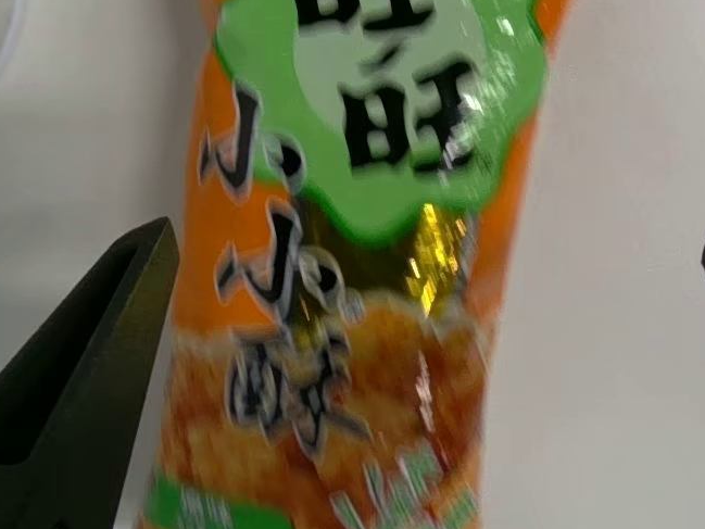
pixel (88, 154) vs pixel (278, 316) nearer: pixel (278, 316)
the bag at (354, 230) distance from lens (mm): 151
pixel (630, 115) depth value (mm): 185
pixel (57, 290) depth estimate (mm): 215
